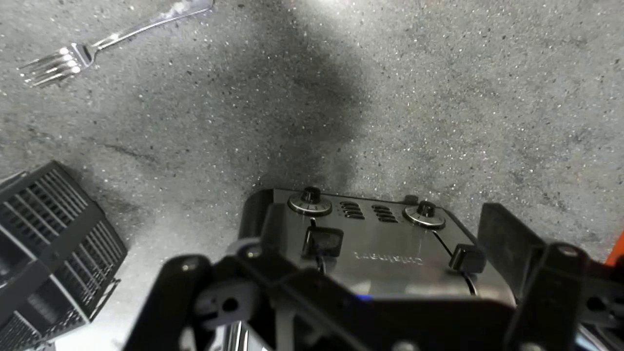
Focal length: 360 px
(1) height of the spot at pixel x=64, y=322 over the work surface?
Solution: approx. 10.4 centimeters
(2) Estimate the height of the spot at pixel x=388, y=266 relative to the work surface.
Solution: approx. 13.8 centimeters
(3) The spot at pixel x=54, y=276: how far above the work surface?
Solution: approx. 11.5 centimeters
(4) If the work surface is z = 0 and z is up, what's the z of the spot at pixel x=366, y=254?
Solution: approx. 12.2 centimeters
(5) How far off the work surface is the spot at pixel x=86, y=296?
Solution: approx. 9.8 centimeters
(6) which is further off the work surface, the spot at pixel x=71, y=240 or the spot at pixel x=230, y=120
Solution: the spot at pixel x=71, y=240
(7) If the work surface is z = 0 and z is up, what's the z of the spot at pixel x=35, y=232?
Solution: approx. 9.2 centimeters
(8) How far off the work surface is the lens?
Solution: approx. 39.6 centimeters
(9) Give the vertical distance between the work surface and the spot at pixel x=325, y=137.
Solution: approx. 0.0 centimeters
